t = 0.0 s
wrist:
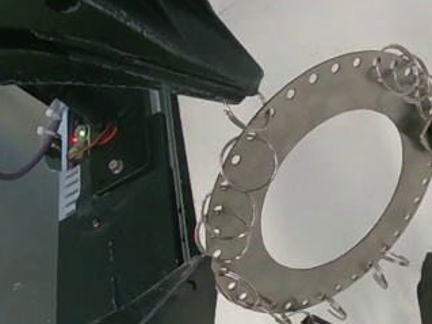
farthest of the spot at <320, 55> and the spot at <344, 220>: the spot at <320, 55>
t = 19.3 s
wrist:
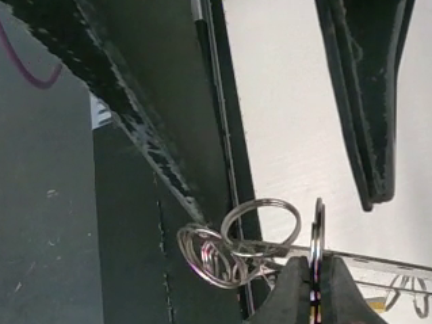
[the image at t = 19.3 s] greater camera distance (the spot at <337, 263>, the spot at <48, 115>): the spot at <48, 115>
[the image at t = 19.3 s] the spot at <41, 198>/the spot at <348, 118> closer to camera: the spot at <348, 118>
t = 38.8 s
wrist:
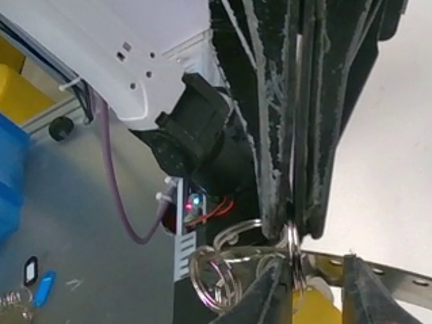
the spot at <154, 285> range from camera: 657 mm
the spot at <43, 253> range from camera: 815 mm
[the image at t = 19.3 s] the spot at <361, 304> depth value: 104 mm
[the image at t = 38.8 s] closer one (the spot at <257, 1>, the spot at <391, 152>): the spot at <257, 1>
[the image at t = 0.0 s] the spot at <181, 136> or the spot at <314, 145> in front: the spot at <314, 145>
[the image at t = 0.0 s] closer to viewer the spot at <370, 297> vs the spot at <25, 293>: the spot at <370, 297>
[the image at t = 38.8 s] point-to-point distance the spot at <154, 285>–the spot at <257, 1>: 553 mm
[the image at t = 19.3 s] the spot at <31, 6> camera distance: 104 mm
